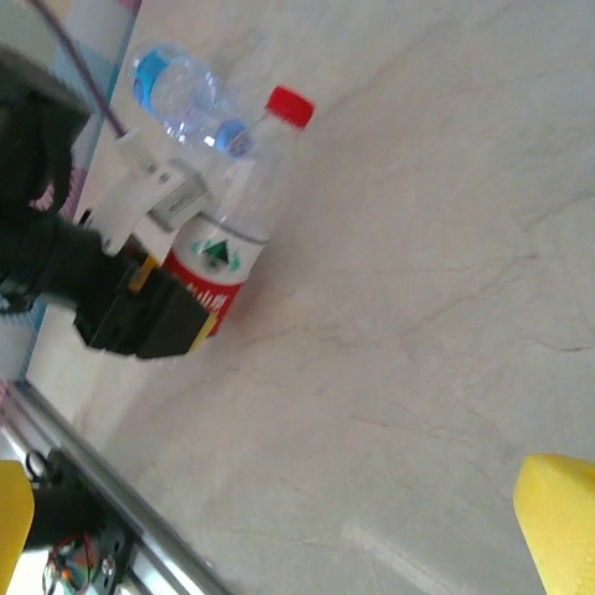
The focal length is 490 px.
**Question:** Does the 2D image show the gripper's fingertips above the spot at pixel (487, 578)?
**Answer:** yes

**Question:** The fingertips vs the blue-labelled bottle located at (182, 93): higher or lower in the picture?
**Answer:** lower

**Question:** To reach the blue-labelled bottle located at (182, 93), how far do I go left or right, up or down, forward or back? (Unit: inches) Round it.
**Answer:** left 3 inches, up 2 inches, forward 17 inches

